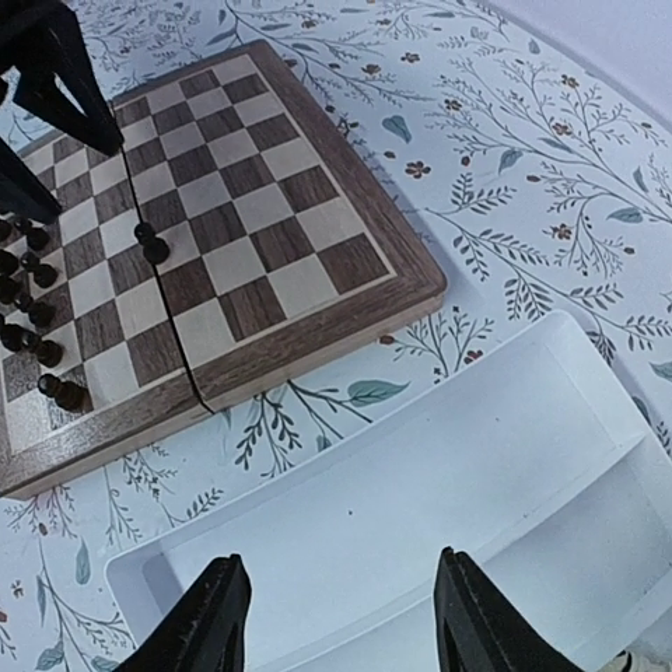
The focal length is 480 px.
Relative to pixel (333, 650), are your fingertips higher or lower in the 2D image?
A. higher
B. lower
A
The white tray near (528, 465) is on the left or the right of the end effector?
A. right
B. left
A
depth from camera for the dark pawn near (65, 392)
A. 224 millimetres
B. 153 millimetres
A
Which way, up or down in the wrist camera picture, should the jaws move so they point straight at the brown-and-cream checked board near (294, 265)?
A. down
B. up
B
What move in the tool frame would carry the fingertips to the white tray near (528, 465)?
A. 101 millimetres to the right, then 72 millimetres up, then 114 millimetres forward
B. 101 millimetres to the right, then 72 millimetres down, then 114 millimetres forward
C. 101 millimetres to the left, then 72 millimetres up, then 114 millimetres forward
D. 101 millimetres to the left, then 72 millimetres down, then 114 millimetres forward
B
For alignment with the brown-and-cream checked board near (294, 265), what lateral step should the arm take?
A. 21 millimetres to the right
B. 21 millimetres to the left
B
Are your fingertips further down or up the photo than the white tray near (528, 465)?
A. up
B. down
B
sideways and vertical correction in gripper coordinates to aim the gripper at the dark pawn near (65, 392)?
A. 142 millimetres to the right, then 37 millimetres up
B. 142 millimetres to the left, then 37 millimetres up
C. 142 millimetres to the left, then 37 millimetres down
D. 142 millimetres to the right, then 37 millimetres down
C
